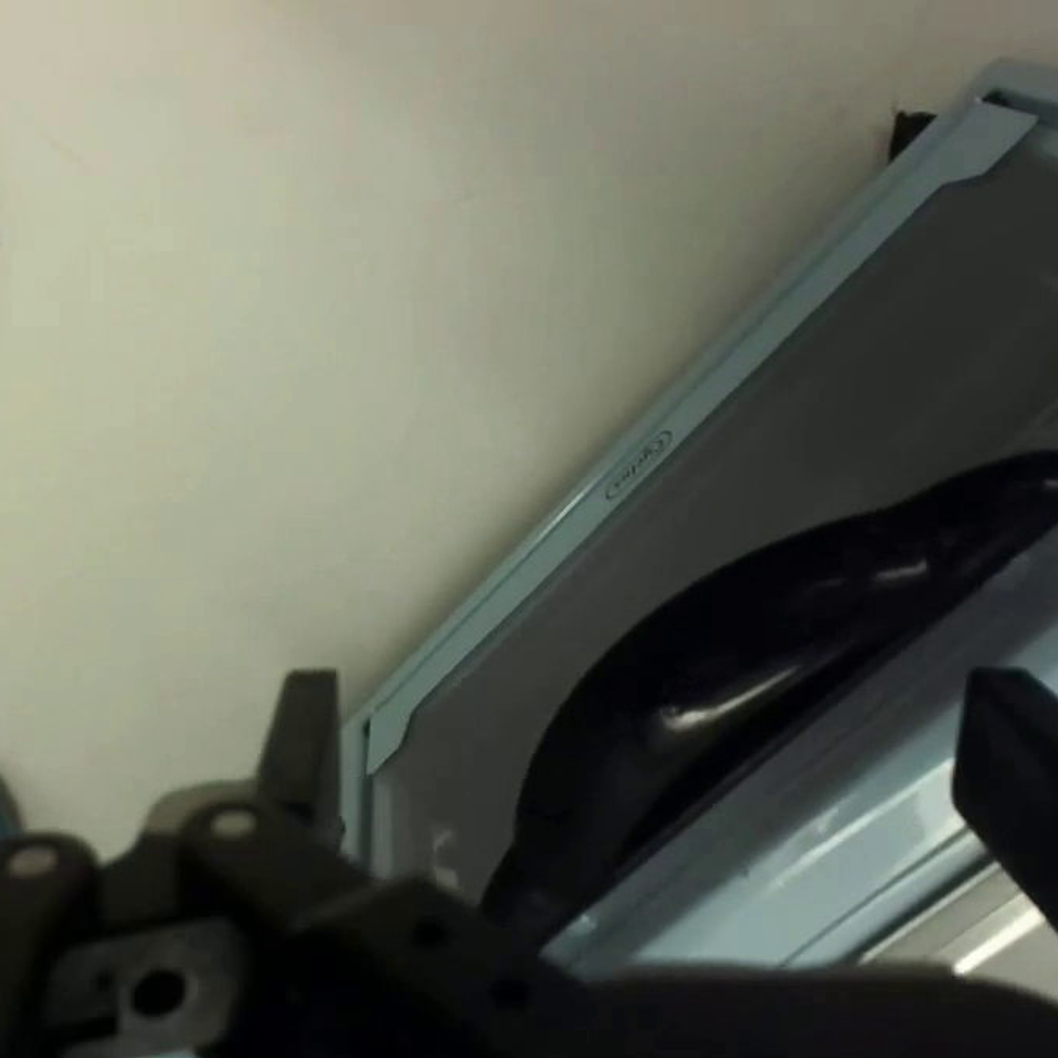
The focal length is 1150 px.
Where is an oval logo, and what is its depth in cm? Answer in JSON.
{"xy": [652, 452], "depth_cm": 32.4}
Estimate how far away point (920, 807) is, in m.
0.19
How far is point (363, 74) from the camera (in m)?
0.32
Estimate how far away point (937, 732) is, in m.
0.18
